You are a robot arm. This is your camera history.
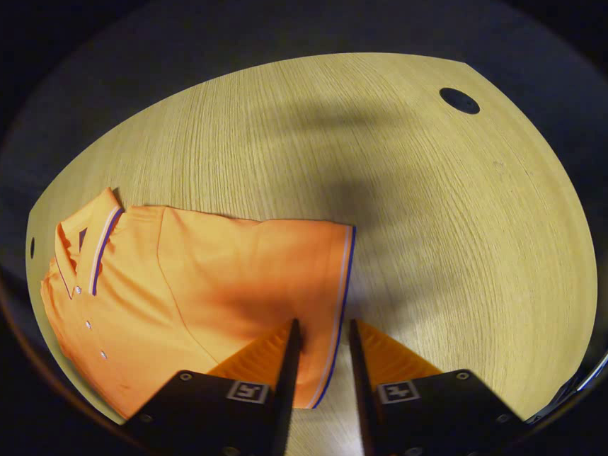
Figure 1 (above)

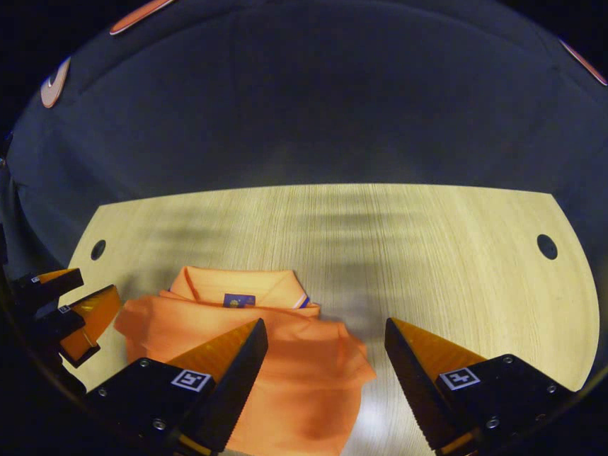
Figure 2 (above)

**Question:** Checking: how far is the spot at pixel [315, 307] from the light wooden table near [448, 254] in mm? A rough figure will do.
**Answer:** 188 mm or so.

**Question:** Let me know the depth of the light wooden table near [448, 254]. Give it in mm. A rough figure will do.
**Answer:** Roughly 254 mm.

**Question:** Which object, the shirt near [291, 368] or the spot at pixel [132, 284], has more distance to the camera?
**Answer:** I'd go with the spot at pixel [132, 284].

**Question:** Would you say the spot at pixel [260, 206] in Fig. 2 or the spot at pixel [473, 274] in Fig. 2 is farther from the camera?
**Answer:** It would be the spot at pixel [260, 206] in Fig. 2.

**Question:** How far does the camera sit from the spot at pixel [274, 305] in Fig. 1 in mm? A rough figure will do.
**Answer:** Roughly 154 mm.

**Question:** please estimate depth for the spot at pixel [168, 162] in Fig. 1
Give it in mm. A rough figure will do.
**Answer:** The spot at pixel [168, 162] in Fig. 1 sits about 185 mm away.

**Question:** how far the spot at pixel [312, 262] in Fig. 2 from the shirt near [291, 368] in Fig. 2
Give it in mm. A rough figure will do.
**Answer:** roughly 146 mm

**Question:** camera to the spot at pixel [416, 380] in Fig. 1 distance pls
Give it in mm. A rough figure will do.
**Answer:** Roughly 61 mm.

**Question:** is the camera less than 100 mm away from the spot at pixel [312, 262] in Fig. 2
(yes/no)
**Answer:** no

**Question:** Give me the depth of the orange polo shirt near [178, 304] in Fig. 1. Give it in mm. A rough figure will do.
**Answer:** Depth: 155 mm.

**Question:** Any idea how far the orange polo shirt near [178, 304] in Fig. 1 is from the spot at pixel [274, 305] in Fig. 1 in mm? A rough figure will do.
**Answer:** About 82 mm apart.

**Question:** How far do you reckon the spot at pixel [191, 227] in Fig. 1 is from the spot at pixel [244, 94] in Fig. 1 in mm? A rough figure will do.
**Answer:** Around 170 mm.

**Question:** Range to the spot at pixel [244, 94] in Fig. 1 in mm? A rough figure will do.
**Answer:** Close to 202 mm.

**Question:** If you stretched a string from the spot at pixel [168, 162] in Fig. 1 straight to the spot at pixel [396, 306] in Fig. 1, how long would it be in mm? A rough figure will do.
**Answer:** I'd say 245 mm.

